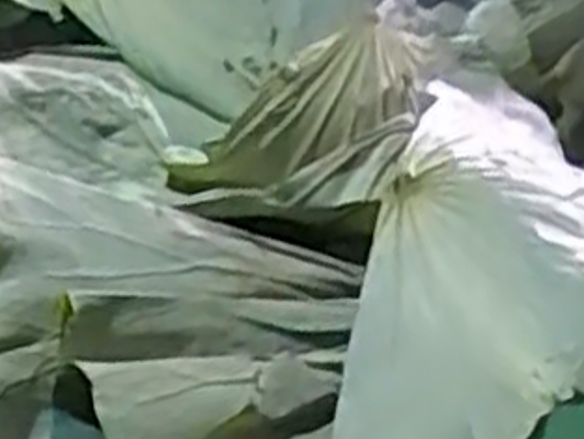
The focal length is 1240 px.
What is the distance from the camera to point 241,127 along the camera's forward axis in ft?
3.029

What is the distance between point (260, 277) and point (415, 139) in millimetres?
141

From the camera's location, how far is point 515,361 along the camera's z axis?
697 mm

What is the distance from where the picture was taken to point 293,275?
0.814 metres

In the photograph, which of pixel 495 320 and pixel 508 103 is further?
pixel 508 103

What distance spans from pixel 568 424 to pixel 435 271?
0.125 metres

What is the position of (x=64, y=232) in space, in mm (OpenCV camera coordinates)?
(-139, 8, 754)

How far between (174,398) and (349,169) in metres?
0.231

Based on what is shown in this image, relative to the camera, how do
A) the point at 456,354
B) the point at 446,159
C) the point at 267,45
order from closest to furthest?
the point at 456,354
the point at 446,159
the point at 267,45

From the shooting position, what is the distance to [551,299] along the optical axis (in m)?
0.728

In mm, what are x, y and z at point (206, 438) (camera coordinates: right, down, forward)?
(-51, 129, 726)

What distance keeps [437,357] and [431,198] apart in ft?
0.409

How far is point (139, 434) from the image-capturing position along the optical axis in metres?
0.702

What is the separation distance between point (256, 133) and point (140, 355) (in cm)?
23.0

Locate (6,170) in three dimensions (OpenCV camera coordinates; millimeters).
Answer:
(-173, -29, 752)

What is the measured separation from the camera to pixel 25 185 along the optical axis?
0.757m

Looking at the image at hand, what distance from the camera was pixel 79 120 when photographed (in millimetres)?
957

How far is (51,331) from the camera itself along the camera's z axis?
72.5 cm

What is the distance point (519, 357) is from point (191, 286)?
0.210 meters

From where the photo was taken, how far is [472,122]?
83.6cm

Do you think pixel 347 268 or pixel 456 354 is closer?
pixel 456 354

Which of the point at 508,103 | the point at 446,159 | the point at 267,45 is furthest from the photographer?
the point at 267,45

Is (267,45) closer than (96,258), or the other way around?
(96,258)
